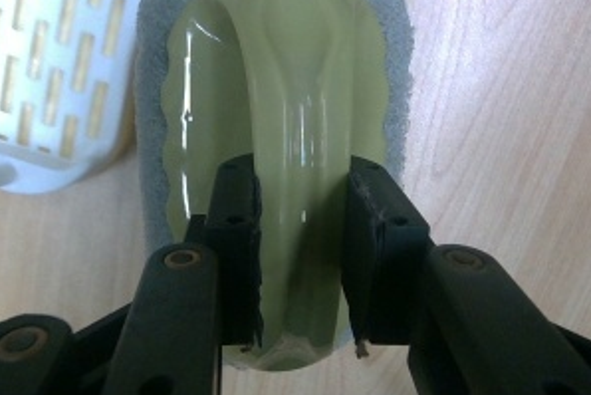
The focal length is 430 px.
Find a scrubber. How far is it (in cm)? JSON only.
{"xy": [276, 32], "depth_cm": 9.1}
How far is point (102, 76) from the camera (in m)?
0.16
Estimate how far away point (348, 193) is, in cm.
9.5
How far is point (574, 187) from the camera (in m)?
0.17
